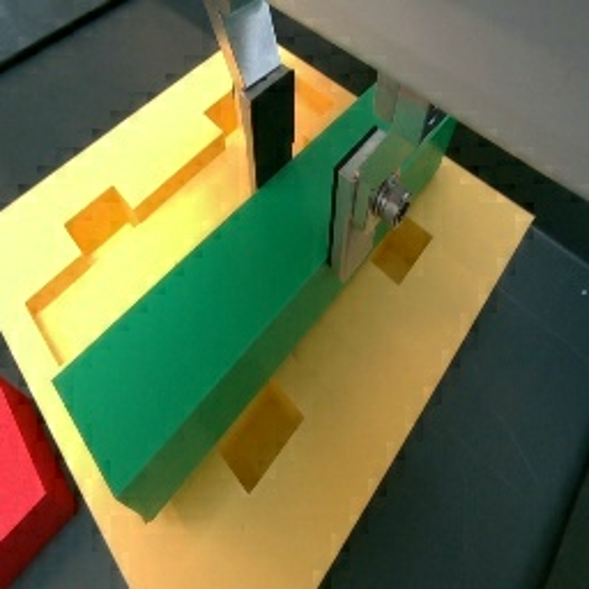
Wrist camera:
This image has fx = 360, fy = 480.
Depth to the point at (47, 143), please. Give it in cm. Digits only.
31.8

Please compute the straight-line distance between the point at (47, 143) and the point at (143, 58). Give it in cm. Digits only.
11.7

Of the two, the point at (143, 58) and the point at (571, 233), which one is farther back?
point at (143, 58)

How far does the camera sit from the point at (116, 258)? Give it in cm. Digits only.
20.6

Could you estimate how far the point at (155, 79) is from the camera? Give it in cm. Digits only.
35.4

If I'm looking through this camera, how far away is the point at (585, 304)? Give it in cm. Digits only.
23.4

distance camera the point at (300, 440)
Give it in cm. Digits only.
15.0

